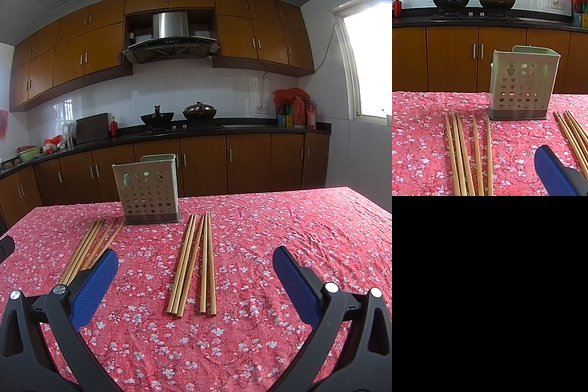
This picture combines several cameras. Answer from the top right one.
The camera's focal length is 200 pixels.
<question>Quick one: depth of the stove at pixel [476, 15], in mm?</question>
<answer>approx. 1599 millimetres</answer>
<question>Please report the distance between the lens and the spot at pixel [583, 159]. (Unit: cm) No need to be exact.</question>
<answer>approx. 32 centimetres</answer>
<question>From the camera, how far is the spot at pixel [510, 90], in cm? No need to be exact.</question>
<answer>approx. 40 centimetres</answer>
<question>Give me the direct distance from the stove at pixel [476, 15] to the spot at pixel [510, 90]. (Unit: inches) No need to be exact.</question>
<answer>approx. 54 inches</answer>
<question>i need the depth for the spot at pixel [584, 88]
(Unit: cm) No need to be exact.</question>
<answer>approx. 185 centimetres</answer>
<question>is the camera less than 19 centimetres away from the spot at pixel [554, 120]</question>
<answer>no</answer>
